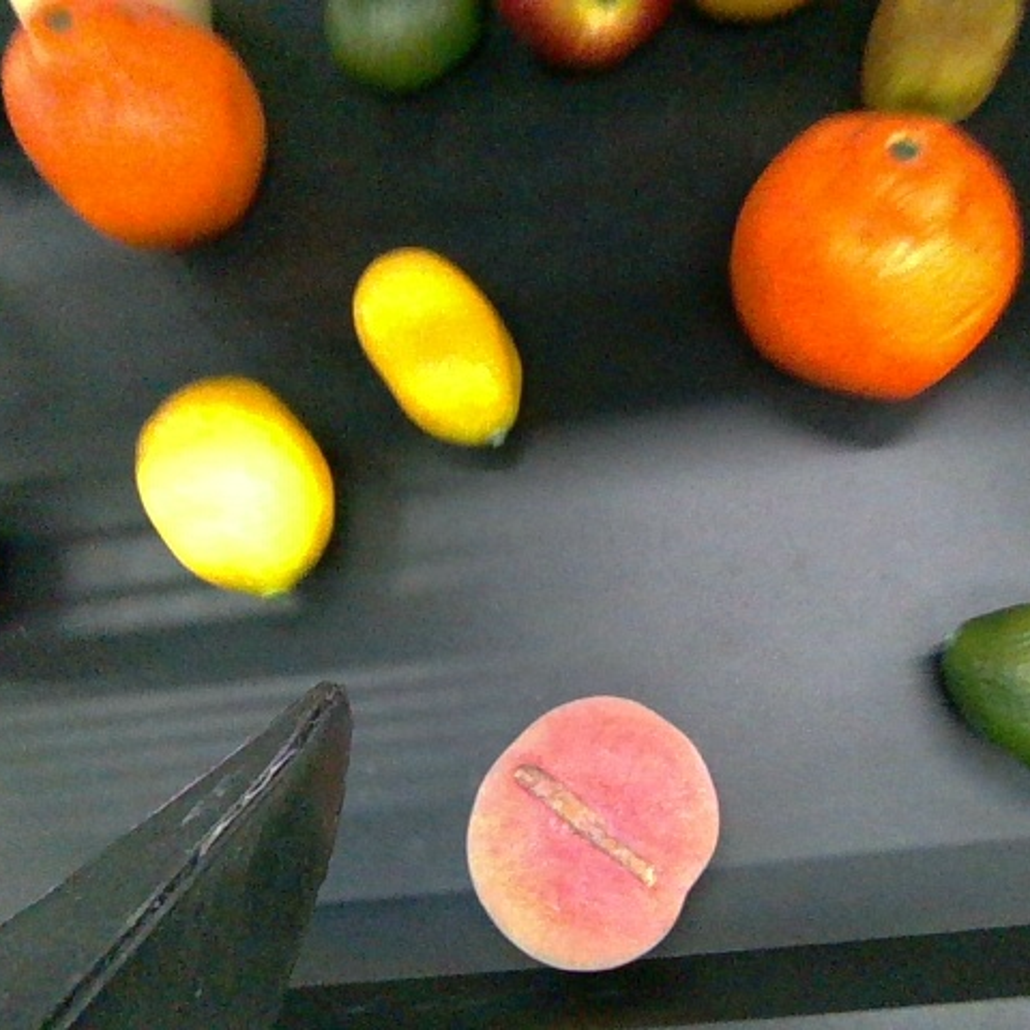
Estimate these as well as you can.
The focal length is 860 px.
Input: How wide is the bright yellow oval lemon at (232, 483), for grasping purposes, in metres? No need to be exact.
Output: Close to 0.08 m.
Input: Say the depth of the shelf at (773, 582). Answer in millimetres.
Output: 299 mm.
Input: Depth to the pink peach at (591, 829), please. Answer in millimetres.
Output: It's roughly 251 mm from the lens.
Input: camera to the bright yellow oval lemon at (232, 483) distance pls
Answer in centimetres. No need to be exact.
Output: Roughly 28 cm.
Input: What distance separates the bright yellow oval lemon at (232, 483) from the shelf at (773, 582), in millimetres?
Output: ~186 mm
